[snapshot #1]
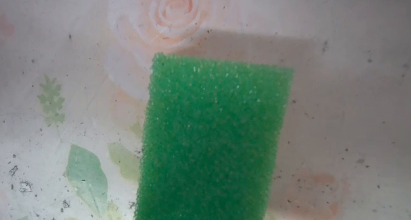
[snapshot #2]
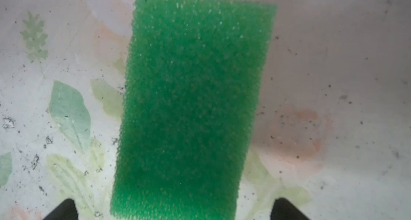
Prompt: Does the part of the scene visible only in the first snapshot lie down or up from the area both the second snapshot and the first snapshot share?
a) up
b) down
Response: a

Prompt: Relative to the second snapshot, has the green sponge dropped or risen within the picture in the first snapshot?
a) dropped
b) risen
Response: a

